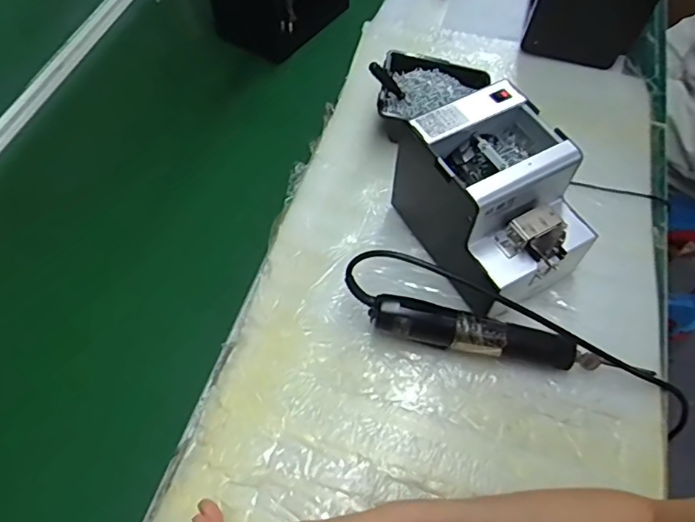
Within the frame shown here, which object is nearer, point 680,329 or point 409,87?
point 409,87

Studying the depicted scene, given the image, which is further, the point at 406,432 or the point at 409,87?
the point at 409,87

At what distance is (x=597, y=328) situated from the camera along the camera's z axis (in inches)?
22.65

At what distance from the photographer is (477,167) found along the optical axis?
0.583 meters

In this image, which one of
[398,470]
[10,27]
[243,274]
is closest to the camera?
[398,470]

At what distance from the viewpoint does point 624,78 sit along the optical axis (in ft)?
2.558

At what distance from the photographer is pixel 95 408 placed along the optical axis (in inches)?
29.22

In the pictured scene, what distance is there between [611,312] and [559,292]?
2.36 inches

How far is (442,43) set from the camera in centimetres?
81.9

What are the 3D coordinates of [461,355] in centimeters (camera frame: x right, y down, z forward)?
(11.5, 9.5, 54.7)

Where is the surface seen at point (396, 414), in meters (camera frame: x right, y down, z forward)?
(0.047, 0.147, 0.522)

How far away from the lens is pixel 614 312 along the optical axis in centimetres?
58.9

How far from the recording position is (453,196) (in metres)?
0.509

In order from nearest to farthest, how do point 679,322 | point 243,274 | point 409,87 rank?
point 409,87 < point 243,274 < point 679,322

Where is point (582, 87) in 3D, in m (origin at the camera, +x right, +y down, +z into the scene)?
(0.346, -0.256, 0.797)

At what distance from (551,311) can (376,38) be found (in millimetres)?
483

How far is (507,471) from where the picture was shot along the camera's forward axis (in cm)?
49.5

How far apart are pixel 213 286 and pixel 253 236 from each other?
0.094m

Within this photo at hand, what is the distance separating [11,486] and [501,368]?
61.6 centimetres

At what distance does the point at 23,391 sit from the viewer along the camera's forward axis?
2.321 ft

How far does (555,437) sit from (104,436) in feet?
1.901

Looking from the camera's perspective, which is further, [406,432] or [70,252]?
[70,252]

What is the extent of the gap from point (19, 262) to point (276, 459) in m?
0.460
